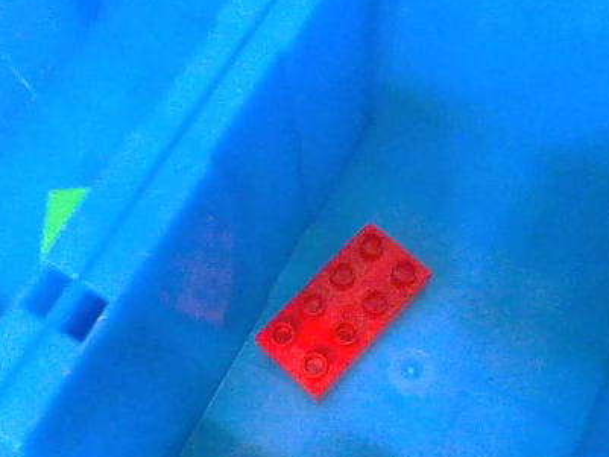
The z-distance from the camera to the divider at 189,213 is 6 in.
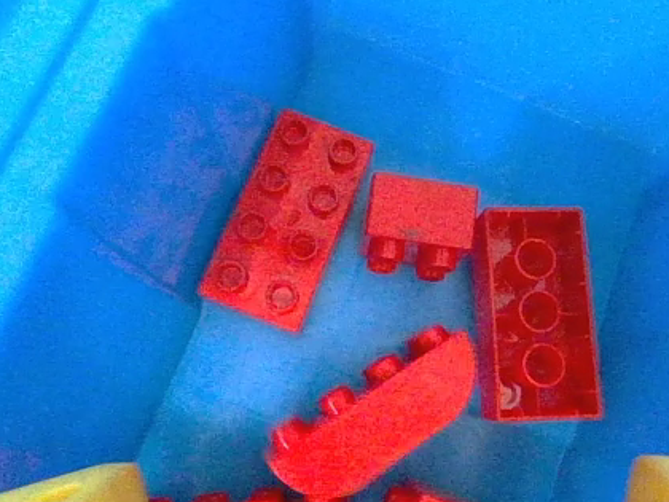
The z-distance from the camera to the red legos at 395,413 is 6 in.
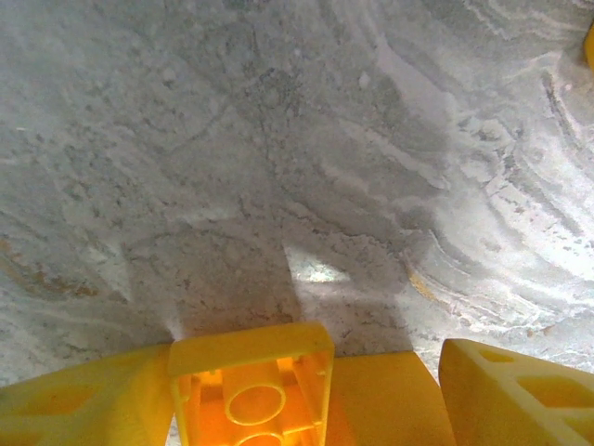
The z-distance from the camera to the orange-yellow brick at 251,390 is 3 in.
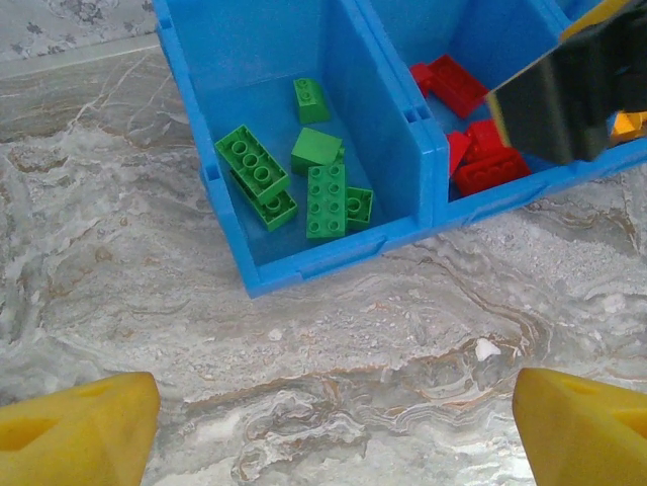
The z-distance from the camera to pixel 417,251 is 14 in.
